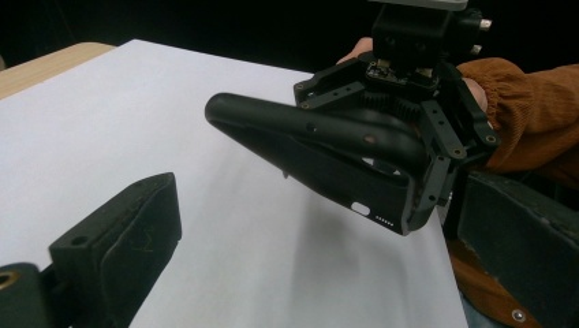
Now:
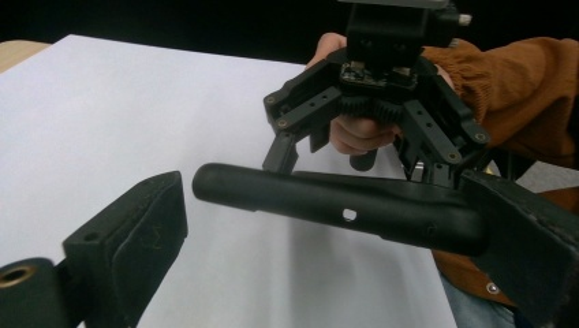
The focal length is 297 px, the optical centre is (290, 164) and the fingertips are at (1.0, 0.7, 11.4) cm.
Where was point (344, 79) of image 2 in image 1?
[369, 75]
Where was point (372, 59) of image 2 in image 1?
[395, 58]
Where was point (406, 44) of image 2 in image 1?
[426, 44]
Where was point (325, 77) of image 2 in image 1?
[353, 73]
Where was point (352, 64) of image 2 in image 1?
[379, 63]
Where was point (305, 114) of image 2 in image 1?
[327, 101]
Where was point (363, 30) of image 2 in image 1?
[388, 29]
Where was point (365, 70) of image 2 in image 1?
[389, 69]
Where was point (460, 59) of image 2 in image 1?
[499, 77]
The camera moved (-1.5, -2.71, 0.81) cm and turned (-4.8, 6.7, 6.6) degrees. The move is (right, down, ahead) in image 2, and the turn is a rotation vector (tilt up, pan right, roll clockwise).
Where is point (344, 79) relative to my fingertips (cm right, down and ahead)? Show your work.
Same point in image 1: (369, 75)
Lens distortion: small
Corrected for the turn = (369, 75) rotated by (4.8, -6.7, -6.6) degrees = (322, 43)
Shift in y = 43 - 79 = -36 px
Pixels from centre = 43 - 164 = -121 px
Depth = (focal length * move down - pixels from centre * move ahead) / shift = (297 * (-2.71) - (-121) * 0.81) / (-36) = (-804.87 - (-98.01)) / (-36) = -706.86 / (-36) = 19.6 cm
Right of the camera = (x - centre x) * depth / focal length = (344 - 290) * 19.6 / 297 = 3.6 cm
Down from the camera = (y - centre y) * depth / focal length = (79 - 164) * 19.6 / 297 = -5.6 cm
Offset = (right, down, depth) - fingertips = (3.6, -5.6, 19.6) - (1.0, 0.7, 11.4) = (2.6, -6.3, 8.2) cm
Would closing now pinch that exact spot? no
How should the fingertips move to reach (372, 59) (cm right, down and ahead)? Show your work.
Same point in image 1: (395, 58)
Lens distortion: small
Corrected for the turn = (395, 58) rotated by (4.8, -6.7, -6.6) degrees = (346, 23)
Shift in y = 23 - 59 = -36 px
Pixels from centre = 23 - 164 = -141 px
Depth = (focal length * move down - pixels from centre * move ahead) / shift = (297 * (-2.71) - (-141) * 0.81) / (-36) = (-804.87 - (-114.21)) / (-36) = -690.66 / (-36) = 19.2 cm
Right of the camera = (x - centre x) * depth / focal length = (372 - 290) * 19.2 / 297 = 5.3 cm
Down from the camera = (y - centre y) * depth / focal length = (59 - 164) * 19.2 / 297 = -6.8 cm
Offset = (right, down, depth) - fingertips = (5.3, -6.8, 19.2) - (1.0, 0.7, 11.4) = (4.3, -7.5, 7.8) cm
Would closing now pinch that exact spot? no
